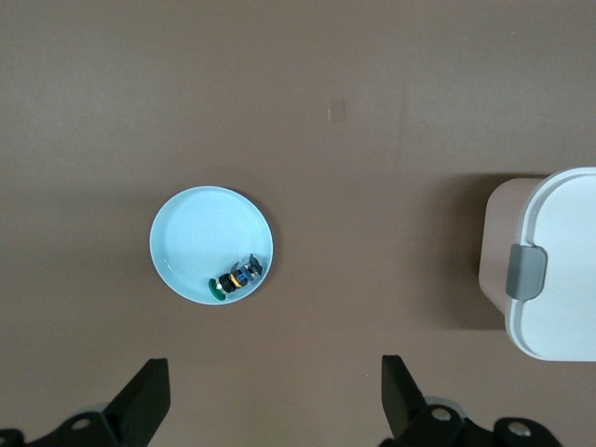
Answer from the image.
Prompt: Tell me the width of the blue plate located at [196, 238] in the real world. No need to be exact. Reply in plain English.
Response: Looks like 19 cm.

